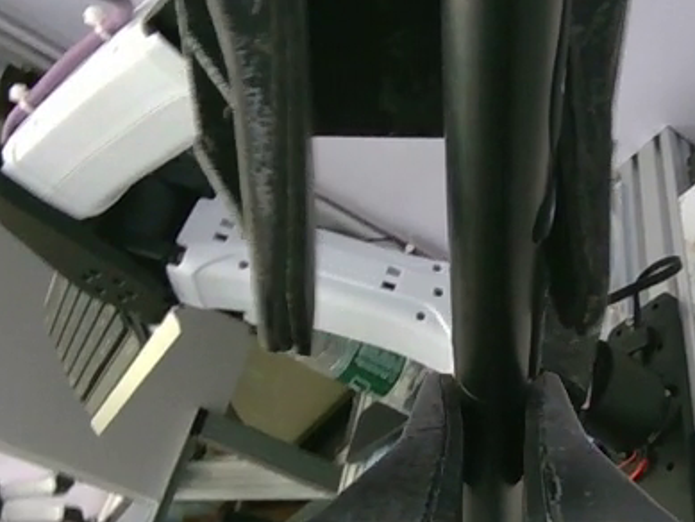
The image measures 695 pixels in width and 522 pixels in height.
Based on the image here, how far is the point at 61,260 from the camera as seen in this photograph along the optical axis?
1.577ft

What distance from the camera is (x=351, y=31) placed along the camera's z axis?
0.170 m

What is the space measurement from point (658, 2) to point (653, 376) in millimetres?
324

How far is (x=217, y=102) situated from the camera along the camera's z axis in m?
0.171

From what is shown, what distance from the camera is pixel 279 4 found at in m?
0.124

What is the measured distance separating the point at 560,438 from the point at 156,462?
7.595 feet

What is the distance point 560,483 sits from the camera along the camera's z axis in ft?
0.278

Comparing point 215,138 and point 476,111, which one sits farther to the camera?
point 215,138

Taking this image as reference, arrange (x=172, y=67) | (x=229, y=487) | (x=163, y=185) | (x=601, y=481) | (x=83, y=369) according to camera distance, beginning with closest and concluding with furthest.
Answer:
(x=601, y=481)
(x=172, y=67)
(x=163, y=185)
(x=83, y=369)
(x=229, y=487)

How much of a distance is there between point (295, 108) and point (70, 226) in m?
0.370

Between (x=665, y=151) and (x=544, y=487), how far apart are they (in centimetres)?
65.8

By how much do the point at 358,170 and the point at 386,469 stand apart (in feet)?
2.424

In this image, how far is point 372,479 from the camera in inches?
3.58

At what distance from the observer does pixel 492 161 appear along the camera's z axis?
0.090m

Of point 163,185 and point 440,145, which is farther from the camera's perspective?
point 440,145

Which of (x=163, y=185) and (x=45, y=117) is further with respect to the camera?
(x=163, y=185)

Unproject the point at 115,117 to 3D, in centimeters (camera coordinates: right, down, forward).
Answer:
(-10.2, -6.5, 38.0)

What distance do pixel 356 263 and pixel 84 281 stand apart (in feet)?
0.527

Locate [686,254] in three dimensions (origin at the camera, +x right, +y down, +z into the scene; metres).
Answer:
(0.263, -0.006, 0.566)

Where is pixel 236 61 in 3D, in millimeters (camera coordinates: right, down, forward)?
(-16, -29, 121)

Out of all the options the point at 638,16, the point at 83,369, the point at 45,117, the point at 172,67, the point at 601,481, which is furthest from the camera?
the point at 83,369

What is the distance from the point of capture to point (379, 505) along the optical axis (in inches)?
3.24

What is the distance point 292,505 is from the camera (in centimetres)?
283.5
